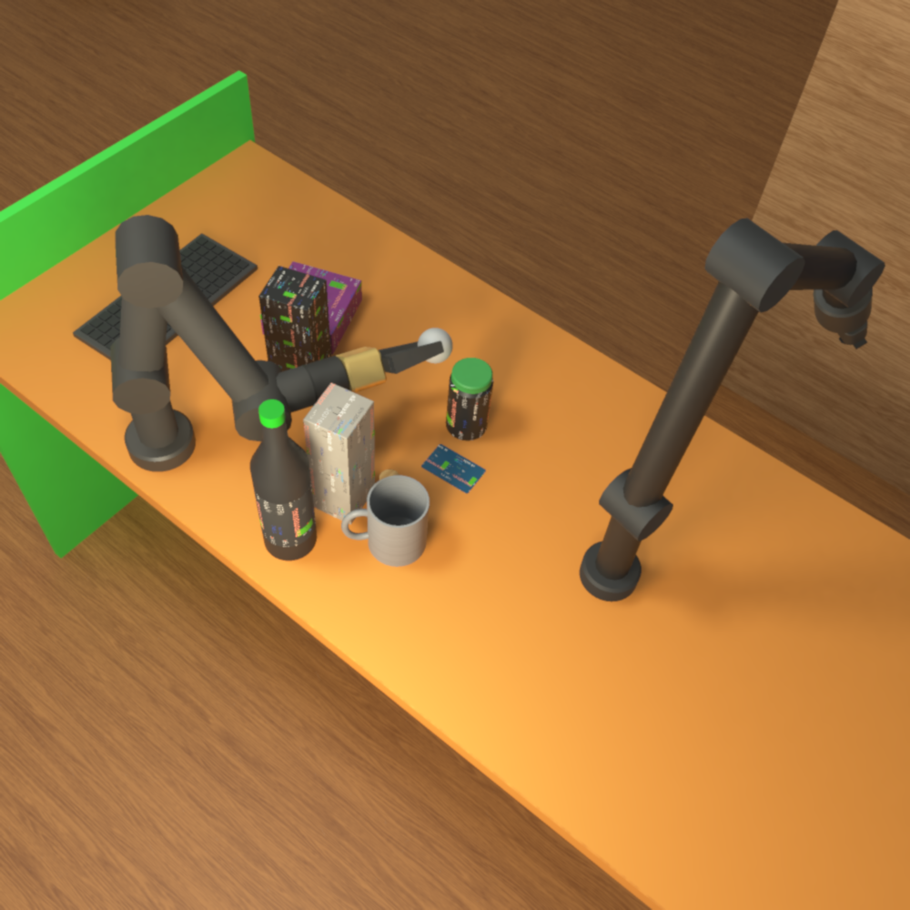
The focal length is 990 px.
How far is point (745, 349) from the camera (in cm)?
247.0
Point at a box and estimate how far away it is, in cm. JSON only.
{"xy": [340, 450], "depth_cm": 130.5}
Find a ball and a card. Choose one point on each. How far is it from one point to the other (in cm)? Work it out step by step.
Ball: pixel (435, 338), depth ≈ 144.0 cm
Card: pixel (453, 469), depth ≈ 151.6 cm
Offset across the image ≈ 19.3 cm
Depth offset = 151.6 − 144.0 = 7.6 cm
Distance = √(offset across the image² + depth offset²) = √(19.3² + 7.6²) = 20.7 cm
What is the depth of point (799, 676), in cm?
135.3
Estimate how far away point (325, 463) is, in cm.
134.9
